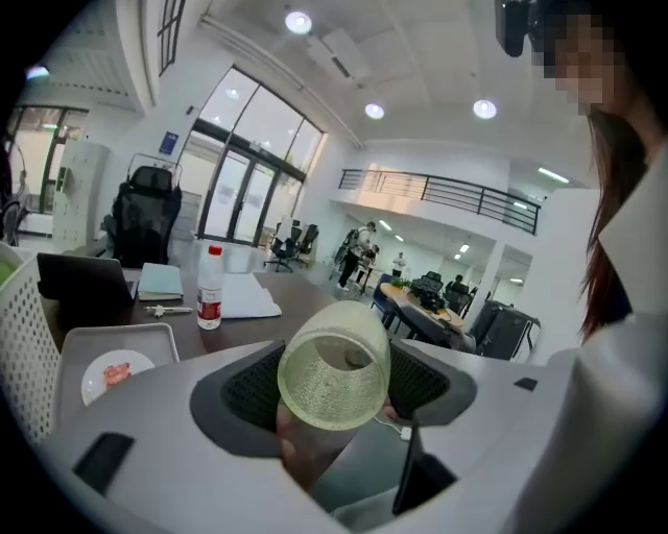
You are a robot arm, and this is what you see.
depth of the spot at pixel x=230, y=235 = 12.0 feet
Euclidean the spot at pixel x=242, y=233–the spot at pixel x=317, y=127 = 13.3 feet
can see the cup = Yes
